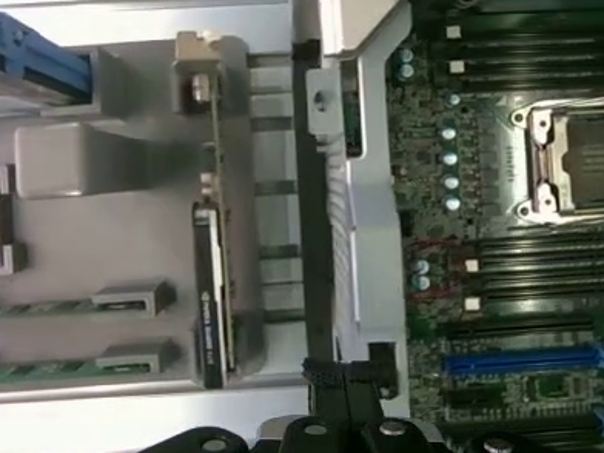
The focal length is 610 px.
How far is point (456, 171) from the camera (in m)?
0.362
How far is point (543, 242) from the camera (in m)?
0.362
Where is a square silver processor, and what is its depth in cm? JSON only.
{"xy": [597, 150], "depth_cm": 36.3}
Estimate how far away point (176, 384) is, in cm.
37.5
